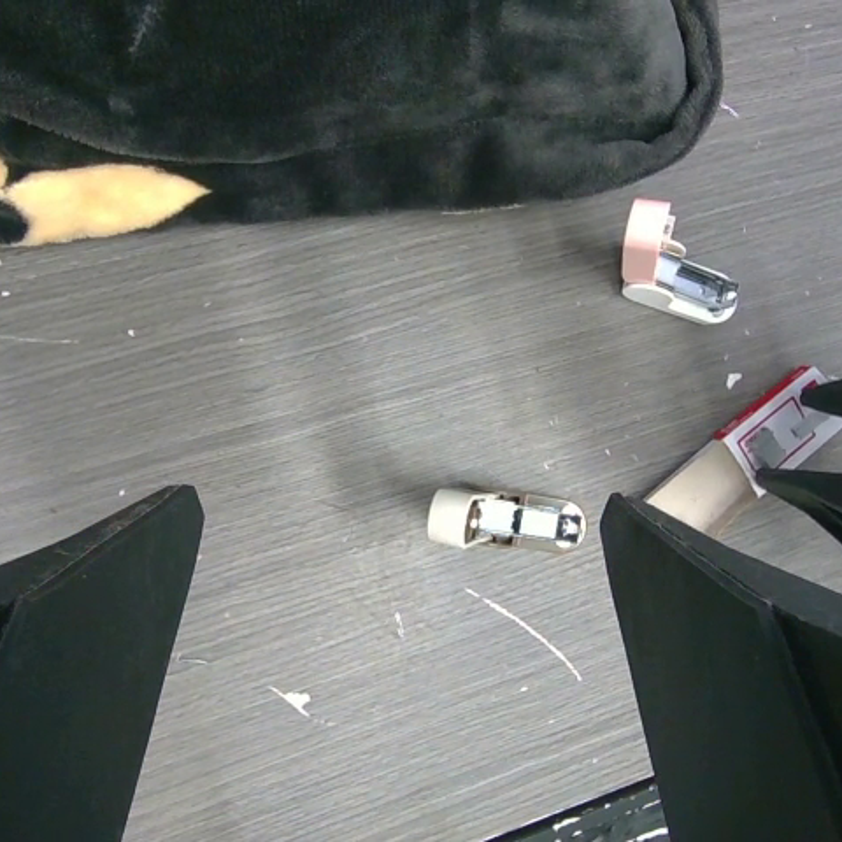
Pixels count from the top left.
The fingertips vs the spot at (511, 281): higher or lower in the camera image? Lower
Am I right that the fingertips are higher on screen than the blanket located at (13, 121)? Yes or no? No
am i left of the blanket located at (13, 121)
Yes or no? No
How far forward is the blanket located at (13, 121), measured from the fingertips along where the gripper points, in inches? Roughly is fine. 5 in
